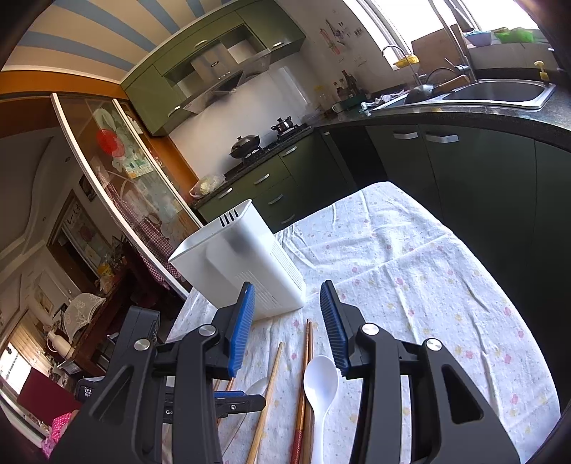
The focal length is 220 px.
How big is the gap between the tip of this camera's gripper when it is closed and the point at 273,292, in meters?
0.16

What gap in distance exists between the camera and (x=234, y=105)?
6.564ft

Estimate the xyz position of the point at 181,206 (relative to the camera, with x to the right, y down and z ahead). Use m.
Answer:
(-0.878, -0.254, 1.735)

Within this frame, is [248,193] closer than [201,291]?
No

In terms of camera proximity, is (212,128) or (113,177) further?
(212,128)

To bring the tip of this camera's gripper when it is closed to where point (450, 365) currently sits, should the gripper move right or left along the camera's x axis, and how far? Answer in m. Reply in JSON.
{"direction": "right", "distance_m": 0.057}

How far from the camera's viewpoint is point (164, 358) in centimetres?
6.3

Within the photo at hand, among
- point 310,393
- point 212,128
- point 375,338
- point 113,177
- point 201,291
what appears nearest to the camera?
point 375,338

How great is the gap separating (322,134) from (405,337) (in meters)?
1.77

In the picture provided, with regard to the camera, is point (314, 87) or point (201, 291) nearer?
point (201, 291)

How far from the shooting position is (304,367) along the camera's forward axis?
0.701 ft

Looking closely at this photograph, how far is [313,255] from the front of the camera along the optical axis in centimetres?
38.8

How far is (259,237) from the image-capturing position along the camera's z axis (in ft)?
0.84

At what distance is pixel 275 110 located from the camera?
81.62 inches

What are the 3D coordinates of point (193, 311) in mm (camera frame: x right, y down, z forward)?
(-217, 180, 475)

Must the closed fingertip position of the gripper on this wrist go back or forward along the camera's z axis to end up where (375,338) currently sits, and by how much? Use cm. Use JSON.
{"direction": "back", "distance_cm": 6.0}

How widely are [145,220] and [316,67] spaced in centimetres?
215.7

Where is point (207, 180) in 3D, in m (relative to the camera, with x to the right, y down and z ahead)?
(-0.697, -0.502, 1.885)

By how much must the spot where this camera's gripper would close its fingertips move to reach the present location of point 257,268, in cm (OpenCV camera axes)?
(-3.3, 0.3, 13.5)

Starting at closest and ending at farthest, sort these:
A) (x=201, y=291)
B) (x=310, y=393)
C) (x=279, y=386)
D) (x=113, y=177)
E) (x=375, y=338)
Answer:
1. (x=375, y=338)
2. (x=310, y=393)
3. (x=279, y=386)
4. (x=201, y=291)
5. (x=113, y=177)

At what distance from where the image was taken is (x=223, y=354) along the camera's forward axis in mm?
70

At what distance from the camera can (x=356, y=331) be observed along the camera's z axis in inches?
3.11

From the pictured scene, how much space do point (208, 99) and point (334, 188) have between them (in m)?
1.51

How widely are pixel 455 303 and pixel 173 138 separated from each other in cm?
263.1

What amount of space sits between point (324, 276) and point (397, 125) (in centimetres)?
63.8

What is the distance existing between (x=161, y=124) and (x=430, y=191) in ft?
7.14

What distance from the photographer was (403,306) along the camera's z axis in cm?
20.8
